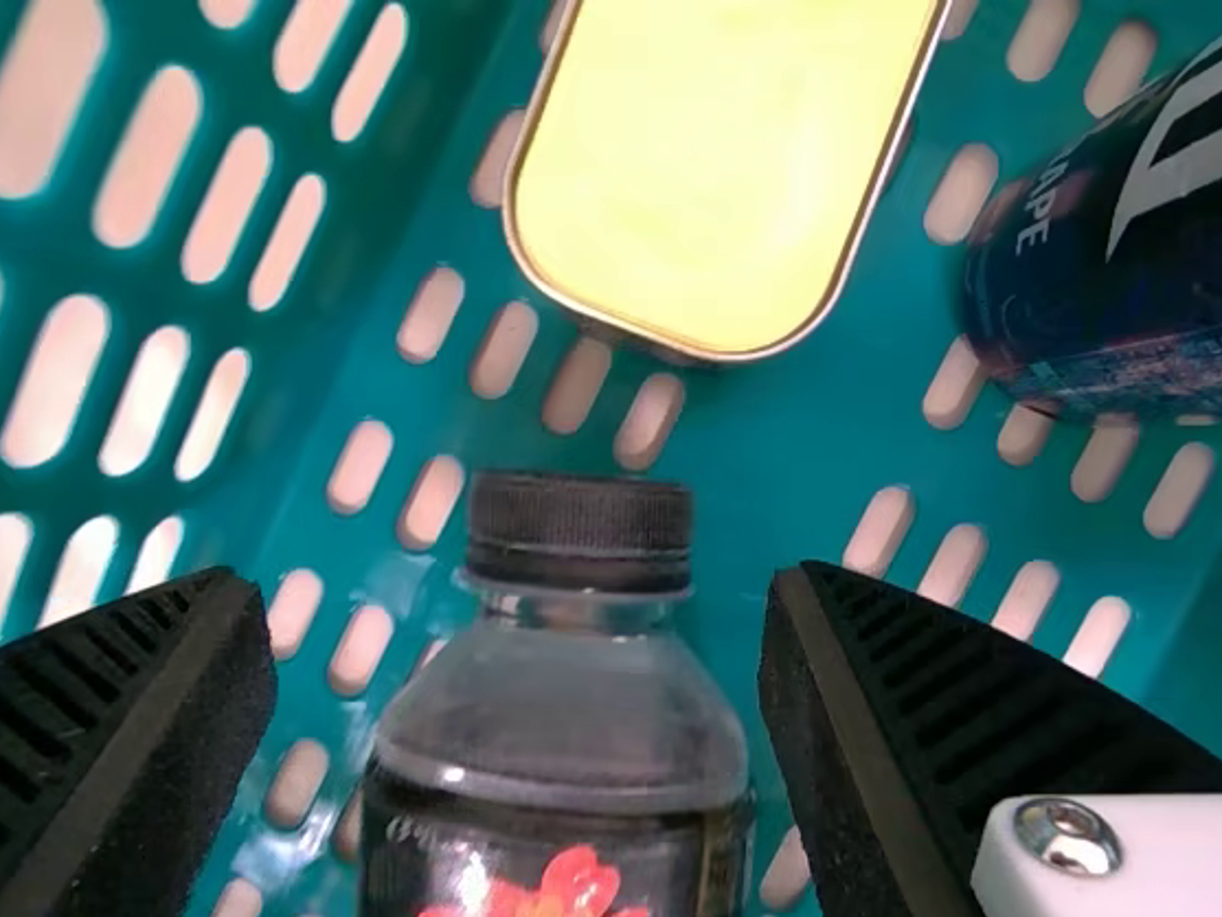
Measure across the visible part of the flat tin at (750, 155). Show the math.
True size ≈ 5.7 cm
Endpoints: (537, 81), (877, 199)
Size in pixels = √((877 - 537)² + (199 - 81)²) = 360 px
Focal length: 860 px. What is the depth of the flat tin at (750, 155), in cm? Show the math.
Depth = focal length · true size / size in pixels = 860 · 5.7 / 360 = 13.6 cm
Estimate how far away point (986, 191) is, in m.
0.181
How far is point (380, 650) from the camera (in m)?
0.194
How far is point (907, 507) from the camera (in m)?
0.187
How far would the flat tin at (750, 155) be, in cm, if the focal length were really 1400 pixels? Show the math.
Depth = focal length · true size / size in pixels = 1400 · 5.7 / 360 = 22.2 cm
